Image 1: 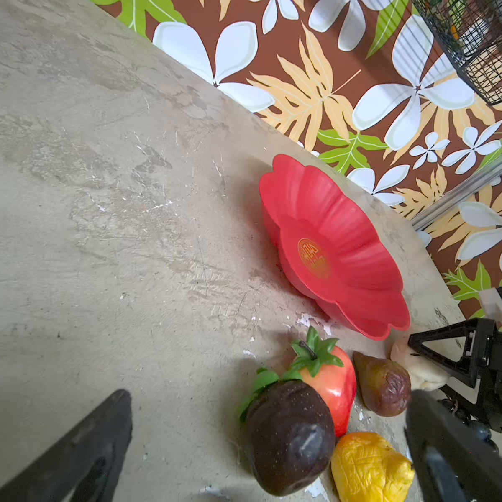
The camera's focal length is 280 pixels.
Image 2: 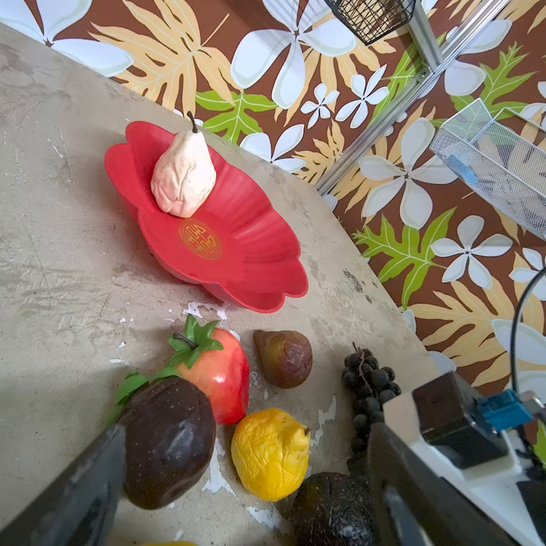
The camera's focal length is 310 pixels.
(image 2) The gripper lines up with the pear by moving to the left.
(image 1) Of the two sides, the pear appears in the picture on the right.
